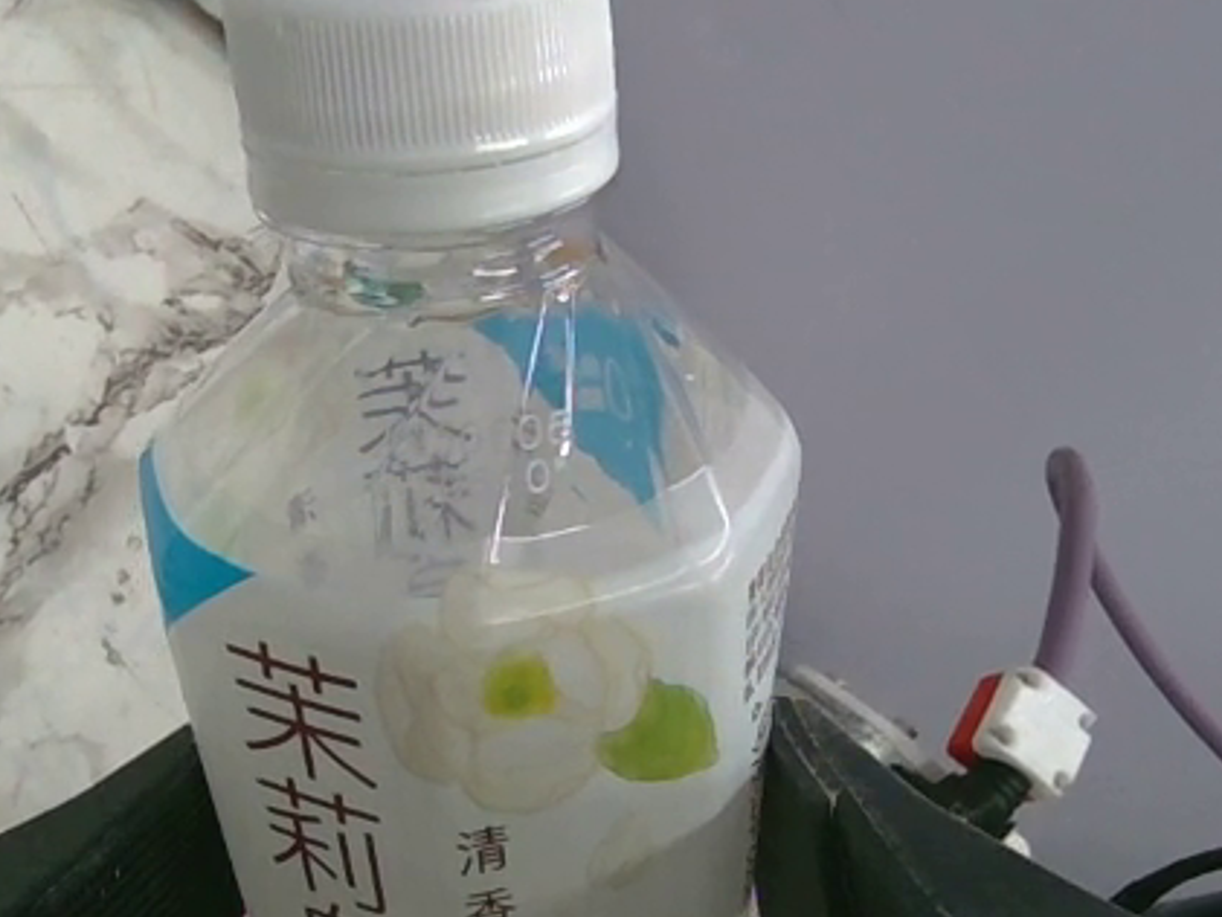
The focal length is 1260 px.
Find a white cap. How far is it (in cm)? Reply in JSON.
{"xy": [422, 42], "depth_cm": 9.0}
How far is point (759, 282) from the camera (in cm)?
70.0
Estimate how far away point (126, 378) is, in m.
0.40
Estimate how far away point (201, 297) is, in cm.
43.2
